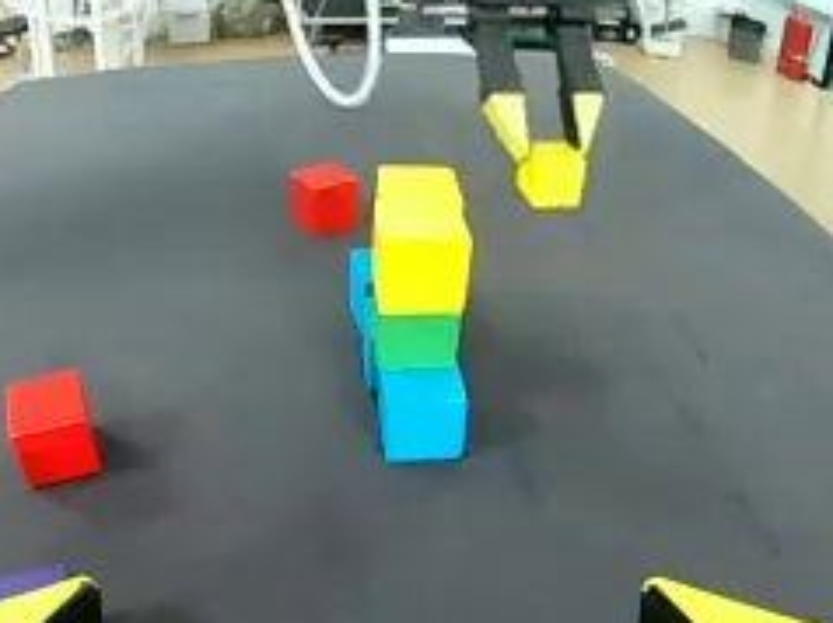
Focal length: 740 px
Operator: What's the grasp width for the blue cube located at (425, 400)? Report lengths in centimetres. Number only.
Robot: 3.2
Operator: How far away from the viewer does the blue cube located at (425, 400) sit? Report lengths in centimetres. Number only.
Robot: 27.0
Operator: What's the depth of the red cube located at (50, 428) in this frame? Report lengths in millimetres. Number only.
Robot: 246
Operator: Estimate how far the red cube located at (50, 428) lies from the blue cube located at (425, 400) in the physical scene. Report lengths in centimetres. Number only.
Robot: 13.8
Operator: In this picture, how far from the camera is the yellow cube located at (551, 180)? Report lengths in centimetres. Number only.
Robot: 42.9
